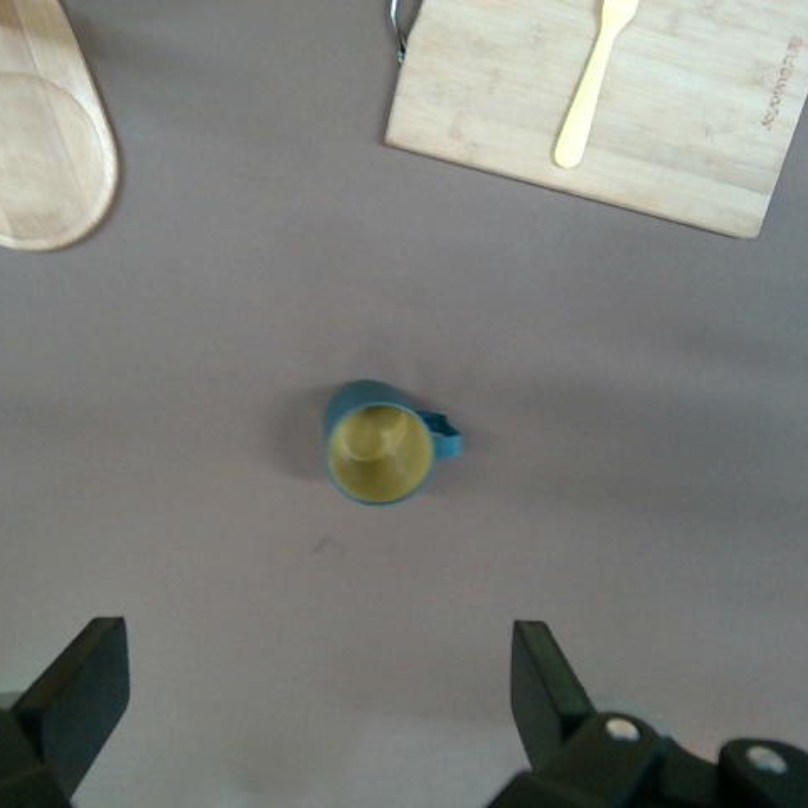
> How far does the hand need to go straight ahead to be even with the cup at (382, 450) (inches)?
roughly 16 in
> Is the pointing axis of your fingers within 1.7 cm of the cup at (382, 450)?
no
